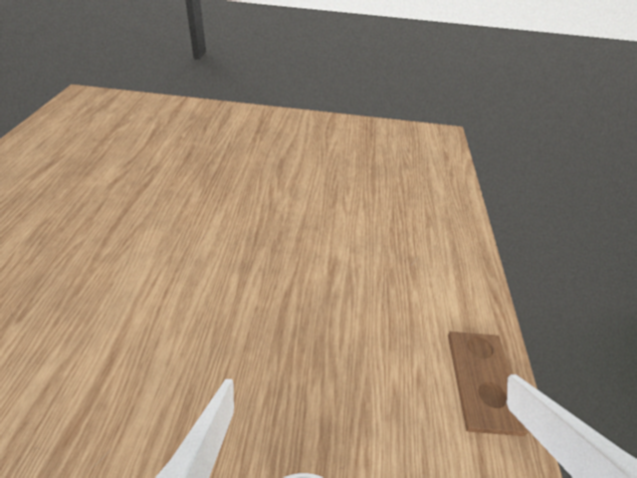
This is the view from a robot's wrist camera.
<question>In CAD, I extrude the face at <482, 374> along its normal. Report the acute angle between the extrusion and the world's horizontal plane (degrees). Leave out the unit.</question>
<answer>90</answer>
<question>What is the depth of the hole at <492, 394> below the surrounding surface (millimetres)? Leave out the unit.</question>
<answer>8</answer>
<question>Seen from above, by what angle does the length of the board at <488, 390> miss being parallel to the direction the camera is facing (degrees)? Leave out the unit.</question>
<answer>0</answer>
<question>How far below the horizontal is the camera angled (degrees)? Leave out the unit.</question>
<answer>43</answer>
